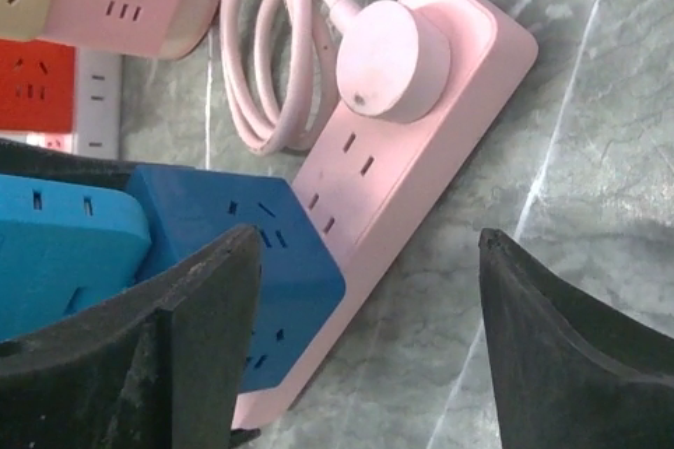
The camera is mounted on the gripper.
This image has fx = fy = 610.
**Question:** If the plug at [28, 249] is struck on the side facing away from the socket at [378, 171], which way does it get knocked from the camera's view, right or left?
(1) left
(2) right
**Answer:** (2)

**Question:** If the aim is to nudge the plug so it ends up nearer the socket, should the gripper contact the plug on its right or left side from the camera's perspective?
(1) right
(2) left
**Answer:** (2)

